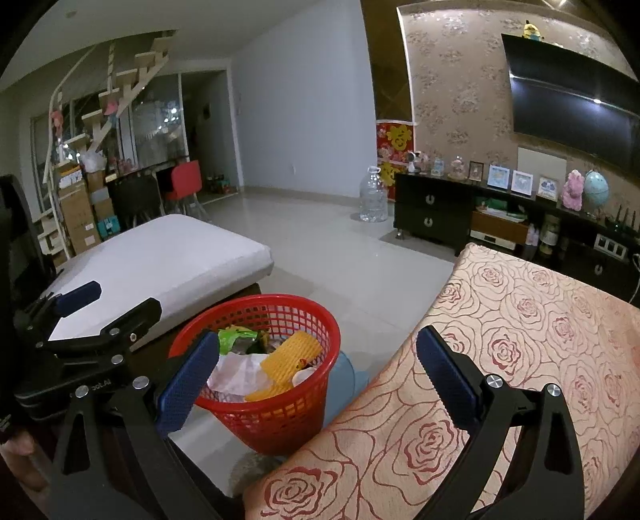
**Question:** does the rose-patterned cloth at pixel (520, 360) sit closer to the lens than the spot at (189, 398) does
(yes/no)
**Answer:** No.

**Question:** What's the camera depth reading for the spot at (507, 120)?
**Answer:** Approximately 104cm.

**Question:** In terms of depth, which comes first from the camera: the spot at (408, 289) or the spot at (340, 275)?
**Answer:** The spot at (408, 289), I think.

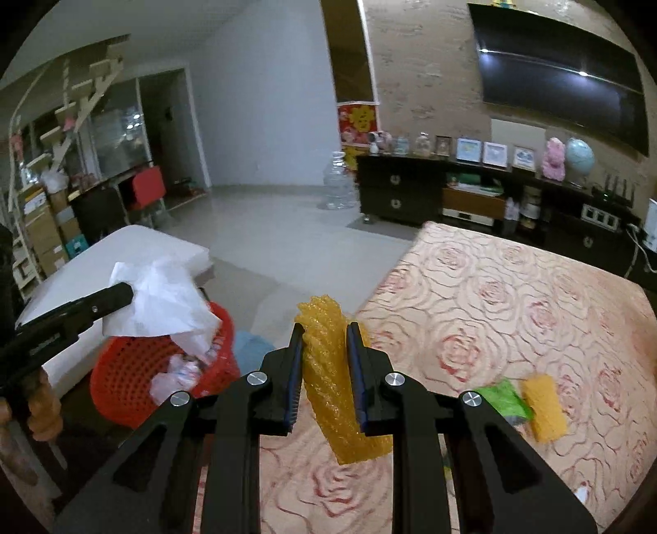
**Question:** does the rose-patterned tablecloth at pixel (513, 308) sit closer to the lens than the green wrapper at pixel (503, 399) does
(yes/no)
**Answer:** No.

**Question:** What's the camera depth reading for the yellow ridged wrapper at pixel (329, 370)?
**Answer:** Approximately 10cm.

**Question:** In terms of depth, which comes first from the camera: the basket at pixel (123, 382) or the spot at (234, 69)?
**Answer:** The basket at pixel (123, 382), I think.

